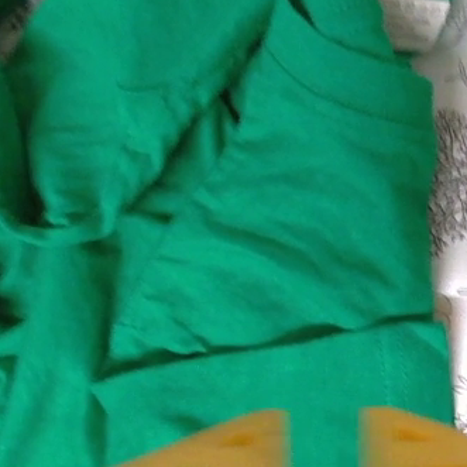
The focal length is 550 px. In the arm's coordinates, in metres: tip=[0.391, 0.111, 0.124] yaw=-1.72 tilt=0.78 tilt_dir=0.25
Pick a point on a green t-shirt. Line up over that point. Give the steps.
Green t-shirt: pixel (146, 230)
Going straight down, the gripper lands at: (429, 403)
Error right in the image: about -0.116 m
Error up in the image: about 0.072 m
Image right, in the arm's axes = (cos(yaw), sin(yaw)) = (cos(-1.72), sin(-1.72)) = (-0.149, -0.989)
Image up, in the arm's axes = (-sin(yaw), cos(yaw)) = (0.989, -0.149)
Move = error right * image right + error up * image up = -0.116 * (-0.149, -0.989) + 0.072 * (0.989, -0.149) = (0.088, 0.104) m
Target = tip + move = (0.391, 0.111) + (0.088, 0.104) = (0.479, 0.215) m
Length of the move = sqrt(0.088^2 + 0.104^2) = 0.136 m
Already lined up (within 0.02 m)? 0.136 >= 0.02, so no
